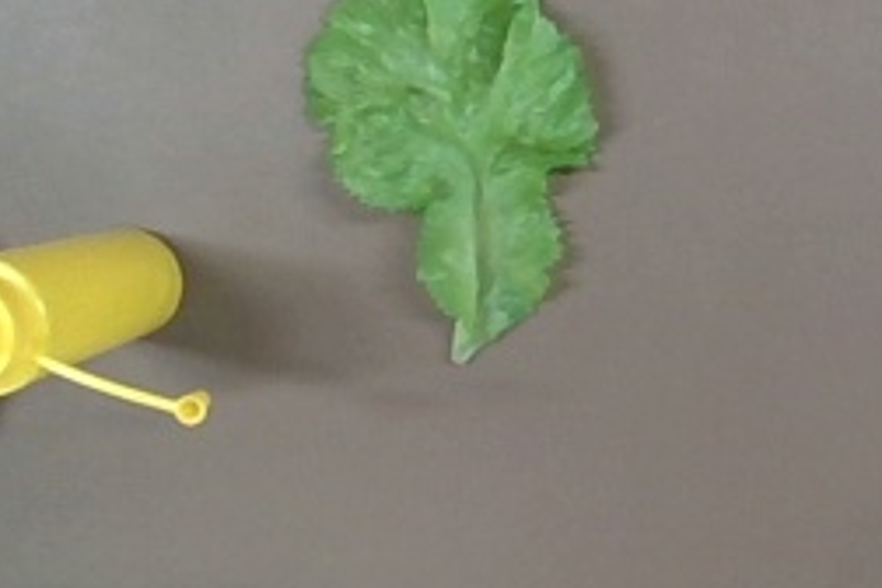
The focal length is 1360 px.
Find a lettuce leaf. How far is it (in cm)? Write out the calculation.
Position in the image: (446, 92)
Edges: (365, 202), (583, 69)
Size in the image = √((583 - 365)² + (202 - 69)²) = 255 px
Physical size ≈ 10.5 cm
Depth = focal length · physical size / size in the image = 1360 · 10.5 / 255 = 56.0 cm
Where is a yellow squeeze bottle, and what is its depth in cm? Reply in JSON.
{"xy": [5, 320], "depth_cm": 44.2}
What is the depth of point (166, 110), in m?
0.581
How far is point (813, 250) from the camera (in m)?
0.580
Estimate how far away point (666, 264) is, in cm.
58.3
